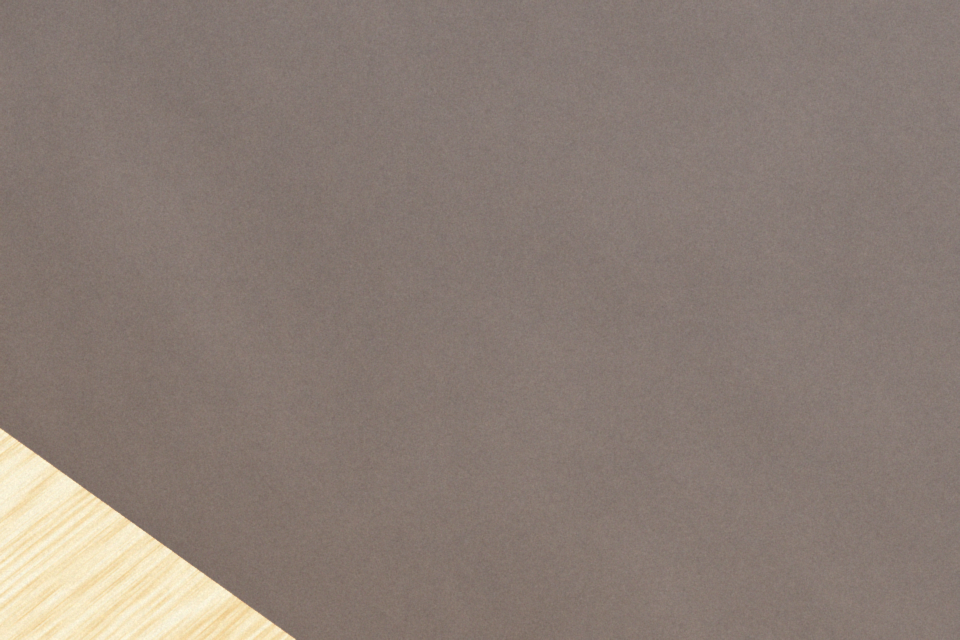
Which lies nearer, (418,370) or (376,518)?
(418,370)

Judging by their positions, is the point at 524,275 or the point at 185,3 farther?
the point at 185,3

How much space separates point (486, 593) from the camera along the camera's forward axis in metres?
0.32

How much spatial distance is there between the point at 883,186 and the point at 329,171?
9.8 cm

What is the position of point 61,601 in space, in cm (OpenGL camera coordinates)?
(-8.2, -5.5, -38.9)

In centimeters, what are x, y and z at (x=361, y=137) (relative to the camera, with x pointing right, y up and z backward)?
(-1.7, 2.6, -28.1)

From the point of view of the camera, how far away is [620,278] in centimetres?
25.9

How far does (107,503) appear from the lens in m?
0.41

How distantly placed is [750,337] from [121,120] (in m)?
0.12

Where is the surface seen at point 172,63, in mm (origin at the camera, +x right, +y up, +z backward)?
(-47, 39, -304)

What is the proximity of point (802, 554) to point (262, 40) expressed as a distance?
105 mm

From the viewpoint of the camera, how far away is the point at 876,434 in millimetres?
241

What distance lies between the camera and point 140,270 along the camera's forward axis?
346 mm

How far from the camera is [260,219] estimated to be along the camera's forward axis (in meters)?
0.31

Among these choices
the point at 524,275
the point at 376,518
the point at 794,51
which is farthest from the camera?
the point at 376,518

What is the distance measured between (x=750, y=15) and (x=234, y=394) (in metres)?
0.15

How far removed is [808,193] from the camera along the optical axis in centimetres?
22.8

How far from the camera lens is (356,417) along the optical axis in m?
0.32

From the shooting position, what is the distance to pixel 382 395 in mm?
314

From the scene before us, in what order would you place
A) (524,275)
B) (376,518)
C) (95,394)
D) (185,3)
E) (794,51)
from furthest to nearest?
(95,394)
(376,518)
(185,3)
(524,275)
(794,51)

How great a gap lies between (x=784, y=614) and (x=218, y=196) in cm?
11.2

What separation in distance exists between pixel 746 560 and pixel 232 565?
0.14m
